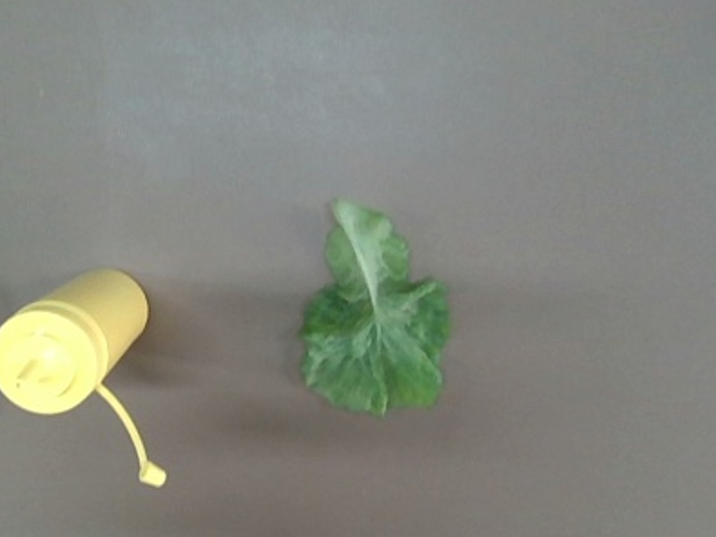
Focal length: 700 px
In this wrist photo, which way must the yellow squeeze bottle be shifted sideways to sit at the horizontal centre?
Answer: right
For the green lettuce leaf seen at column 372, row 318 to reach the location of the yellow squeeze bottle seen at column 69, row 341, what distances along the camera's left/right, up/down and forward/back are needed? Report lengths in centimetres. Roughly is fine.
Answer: left by 19 centimeters, then down by 2 centimeters, then back by 14 centimeters
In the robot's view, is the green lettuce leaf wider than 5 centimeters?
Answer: yes
